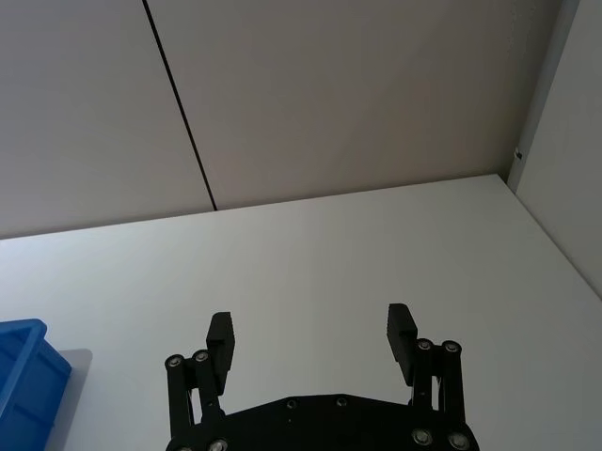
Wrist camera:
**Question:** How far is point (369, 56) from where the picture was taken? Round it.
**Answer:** 17 in

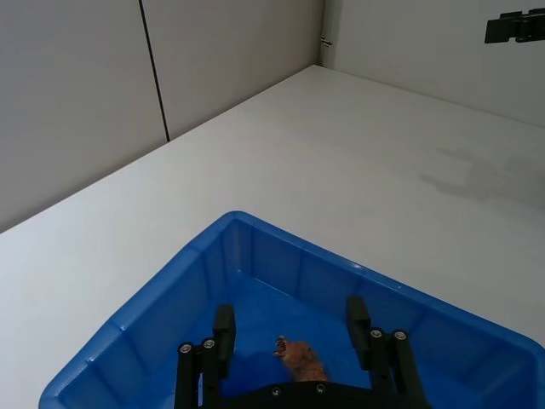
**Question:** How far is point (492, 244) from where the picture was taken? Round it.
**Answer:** 14 in

